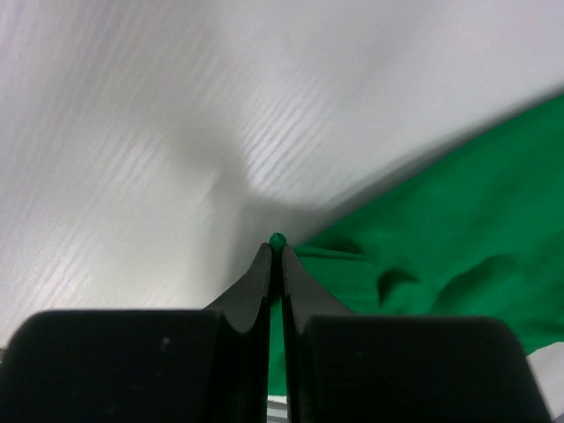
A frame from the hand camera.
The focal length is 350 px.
Prompt: So is the point at column 476, row 294 further from the camera than 0.1 meters, would you say? True or false?
Response: True

Prompt: Along the viewing direction, how far away is the point at column 481, row 178?
Response: 0.196 meters

Prompt: Which one is farther, camera-wise: the point at column 114, row 286 or the point at column 18, row 211?
Response: The point at column 114, row 286

Prompt: Camera-to-point at column 367, row 182 range?
Response: 0.190 meters

